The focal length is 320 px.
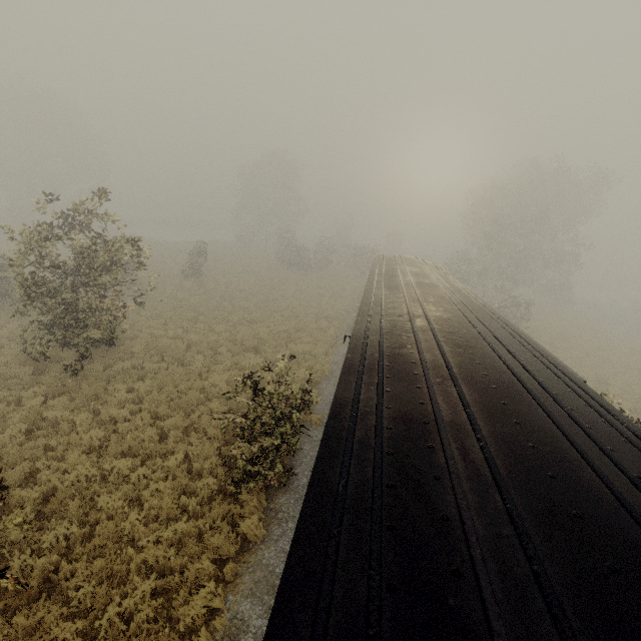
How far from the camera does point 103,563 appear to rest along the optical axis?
6.11 m

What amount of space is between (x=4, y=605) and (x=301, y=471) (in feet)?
19.6

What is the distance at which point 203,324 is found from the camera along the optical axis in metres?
18.2

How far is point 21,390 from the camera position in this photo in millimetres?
11266

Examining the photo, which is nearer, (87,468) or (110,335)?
(87,468)

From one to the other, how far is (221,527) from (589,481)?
726 cm

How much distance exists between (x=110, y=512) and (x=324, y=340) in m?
12.6

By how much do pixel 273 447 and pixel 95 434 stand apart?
5502 mm

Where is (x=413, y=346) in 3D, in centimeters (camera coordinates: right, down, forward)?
(136, 38, 472)

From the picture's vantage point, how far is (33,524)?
6.76 m

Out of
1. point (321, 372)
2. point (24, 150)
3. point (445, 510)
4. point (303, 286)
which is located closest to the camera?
point (445, 510)

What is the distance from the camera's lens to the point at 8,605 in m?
5.37

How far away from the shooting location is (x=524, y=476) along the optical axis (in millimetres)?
2332

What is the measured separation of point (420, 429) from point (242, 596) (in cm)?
565

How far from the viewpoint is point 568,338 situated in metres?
26.2

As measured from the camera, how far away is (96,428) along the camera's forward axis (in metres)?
9.30

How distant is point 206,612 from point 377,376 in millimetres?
5915

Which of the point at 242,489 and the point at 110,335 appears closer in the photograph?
the point at 242,489

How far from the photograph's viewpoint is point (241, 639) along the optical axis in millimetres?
5309

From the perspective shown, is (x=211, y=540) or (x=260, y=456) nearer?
(x=211, y=540)

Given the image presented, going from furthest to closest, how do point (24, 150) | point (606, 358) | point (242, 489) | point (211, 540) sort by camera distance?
1. point (24, 150)
2. point (606, 358)
3. point (242, 489)
4. point (211, 540)

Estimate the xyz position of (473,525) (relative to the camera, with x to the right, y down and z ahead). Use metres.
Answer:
(0.91, 1.22, 1.91)
